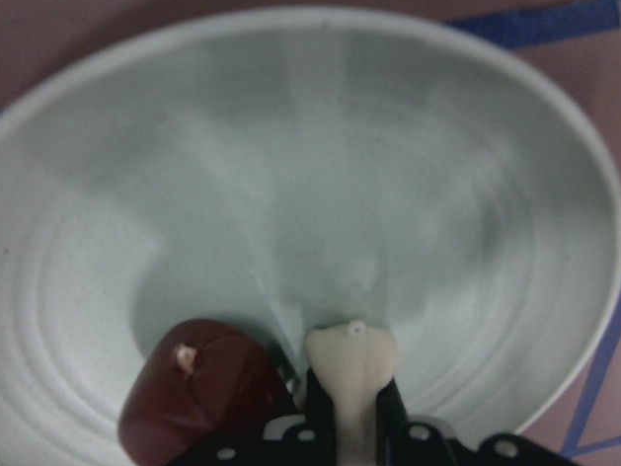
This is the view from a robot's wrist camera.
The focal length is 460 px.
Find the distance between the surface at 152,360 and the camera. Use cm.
Maybe 13.7 centimetres.
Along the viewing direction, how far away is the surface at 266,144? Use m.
Close to 0.117 metres.
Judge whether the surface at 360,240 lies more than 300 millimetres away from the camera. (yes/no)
No
